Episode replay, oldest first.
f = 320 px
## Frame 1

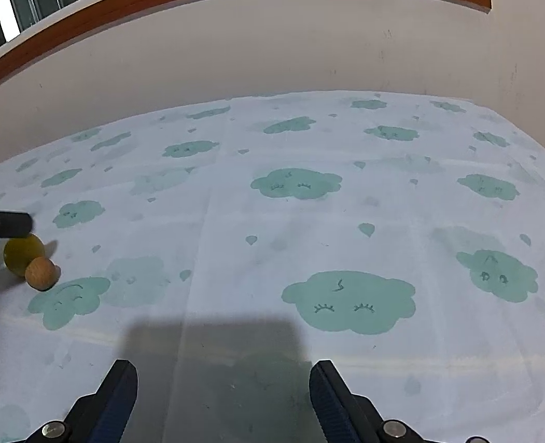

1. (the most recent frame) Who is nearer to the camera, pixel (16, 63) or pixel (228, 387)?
pixel (228, 387)
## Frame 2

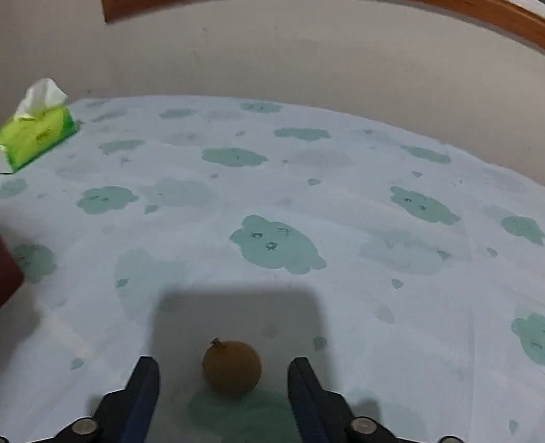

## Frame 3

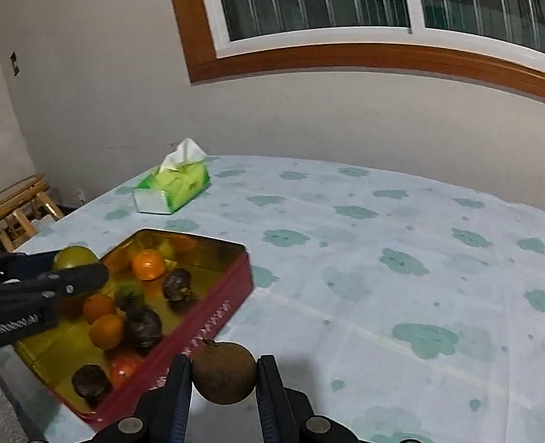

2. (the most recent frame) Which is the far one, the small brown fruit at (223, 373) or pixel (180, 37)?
pixel (180, 37)
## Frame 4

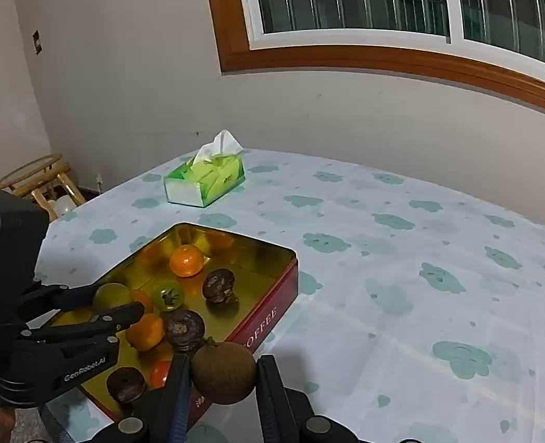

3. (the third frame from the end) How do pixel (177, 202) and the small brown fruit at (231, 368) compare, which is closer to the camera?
the small brown fruit at (231, 368)
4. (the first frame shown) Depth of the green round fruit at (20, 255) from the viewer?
0.186 m
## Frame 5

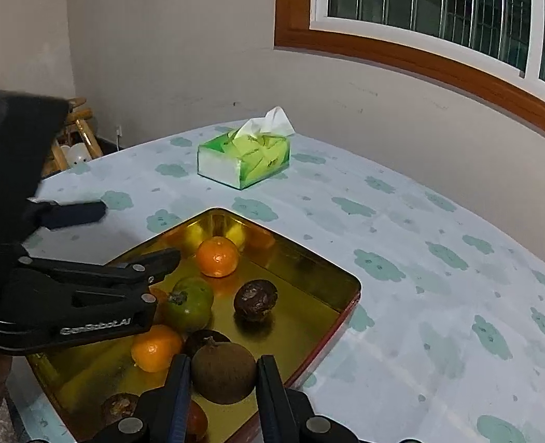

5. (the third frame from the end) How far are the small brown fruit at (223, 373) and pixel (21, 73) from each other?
2.736 m
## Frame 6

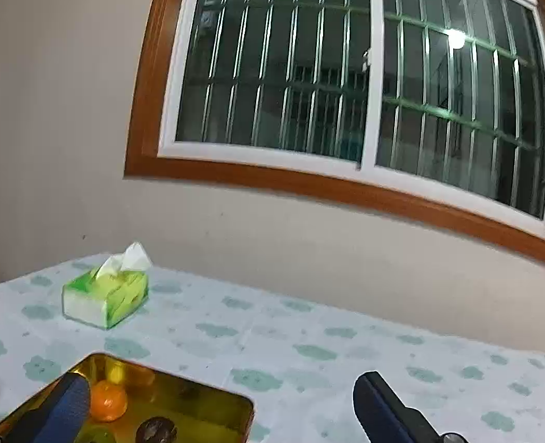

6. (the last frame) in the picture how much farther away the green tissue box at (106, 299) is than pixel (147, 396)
0.136 m
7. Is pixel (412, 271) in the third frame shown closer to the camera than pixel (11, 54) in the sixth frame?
yes
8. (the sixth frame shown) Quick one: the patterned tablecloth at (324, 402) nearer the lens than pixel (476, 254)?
yes
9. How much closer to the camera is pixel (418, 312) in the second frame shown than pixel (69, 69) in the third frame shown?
1.223 m
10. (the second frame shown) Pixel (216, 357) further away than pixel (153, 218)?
no
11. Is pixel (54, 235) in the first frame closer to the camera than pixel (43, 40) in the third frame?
yes
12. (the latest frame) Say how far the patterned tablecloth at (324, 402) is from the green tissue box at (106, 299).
0.330 m
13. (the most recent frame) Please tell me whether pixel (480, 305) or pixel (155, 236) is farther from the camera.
pixel (155, 236)
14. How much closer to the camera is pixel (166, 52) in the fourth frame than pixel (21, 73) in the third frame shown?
0.544 m
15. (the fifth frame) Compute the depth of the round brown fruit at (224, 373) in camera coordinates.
0.099 m
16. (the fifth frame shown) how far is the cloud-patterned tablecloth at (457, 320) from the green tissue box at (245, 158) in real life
0.353 m
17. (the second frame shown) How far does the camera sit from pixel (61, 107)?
0.405 m
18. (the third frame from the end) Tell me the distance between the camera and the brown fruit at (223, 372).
0.102 m
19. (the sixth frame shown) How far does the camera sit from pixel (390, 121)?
0.981 m
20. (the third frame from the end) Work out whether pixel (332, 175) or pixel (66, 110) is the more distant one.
pixel (66, 110)
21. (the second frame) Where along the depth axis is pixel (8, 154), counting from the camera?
0.327 m
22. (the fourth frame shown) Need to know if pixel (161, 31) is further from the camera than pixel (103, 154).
no
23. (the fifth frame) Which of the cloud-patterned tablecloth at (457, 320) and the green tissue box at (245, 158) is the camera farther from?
the green tissue box
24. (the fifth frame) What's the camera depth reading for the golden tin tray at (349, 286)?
0.266 m
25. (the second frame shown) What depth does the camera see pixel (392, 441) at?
0.064 m
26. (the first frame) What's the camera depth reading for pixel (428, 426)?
0.102 m
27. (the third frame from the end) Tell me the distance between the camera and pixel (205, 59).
1.068 m
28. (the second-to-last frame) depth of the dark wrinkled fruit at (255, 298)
0.262 m
